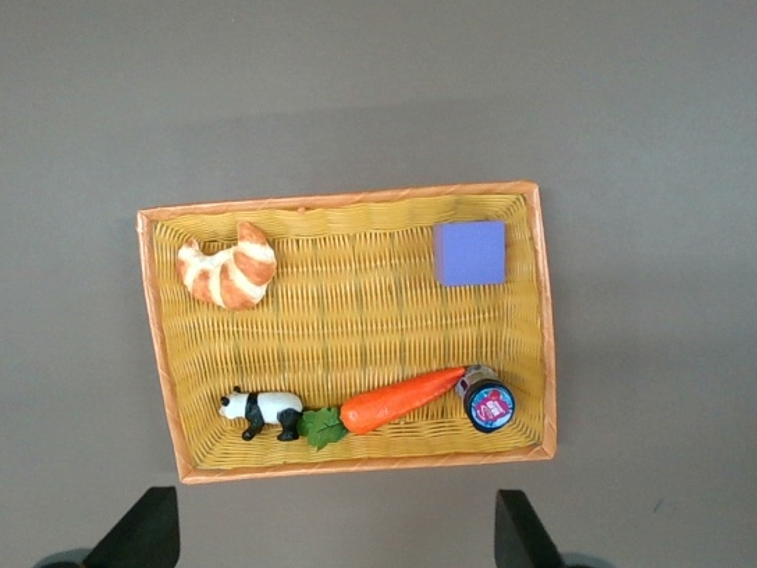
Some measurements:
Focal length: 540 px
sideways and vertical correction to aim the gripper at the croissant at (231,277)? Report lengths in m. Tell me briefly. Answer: Move 0.130 m to the left and 0.069 m up.
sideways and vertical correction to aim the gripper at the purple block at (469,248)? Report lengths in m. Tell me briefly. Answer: Move 0.106 m to the right and 0.097 m up.
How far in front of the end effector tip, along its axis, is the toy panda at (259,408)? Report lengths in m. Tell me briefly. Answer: Roughly 0.414 m ahead of the tips.
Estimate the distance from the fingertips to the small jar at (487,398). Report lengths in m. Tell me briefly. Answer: 0.380 m away.
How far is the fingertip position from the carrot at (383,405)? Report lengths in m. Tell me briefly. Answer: 0.418 m.
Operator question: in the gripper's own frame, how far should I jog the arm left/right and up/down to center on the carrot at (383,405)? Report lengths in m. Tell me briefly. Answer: You'd move 0.023 m to the right and 0.069 m down.
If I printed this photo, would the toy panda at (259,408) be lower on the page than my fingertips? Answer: No.
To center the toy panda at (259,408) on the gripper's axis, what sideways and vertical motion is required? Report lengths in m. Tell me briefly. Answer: It's 0.110 m to the left and 0.072 m down.
